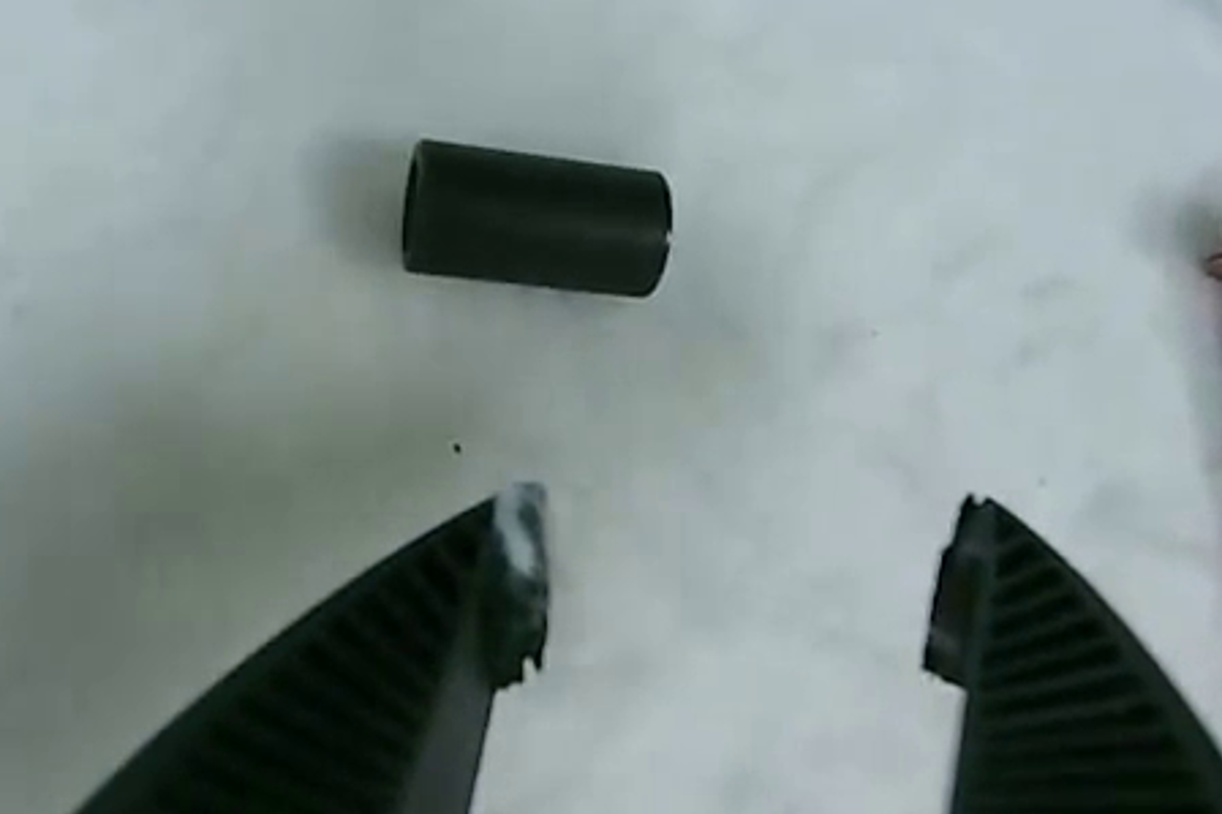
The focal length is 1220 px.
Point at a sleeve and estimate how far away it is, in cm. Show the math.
Pixel: (534, 219)
Endpoints: (403, 204), (670, 238)
Size in pixels = sqrt((670 - 403)^2 + (238 - 204)^2) = 269 px
Physical size ≈ 3.7 cm
Distance from the camera = focal length * physical size / size in pixels = 1220 * 3.7 / 269 = 16.8 cm
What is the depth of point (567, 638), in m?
0.166
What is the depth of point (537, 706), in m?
0.162
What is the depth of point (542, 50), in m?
0.185
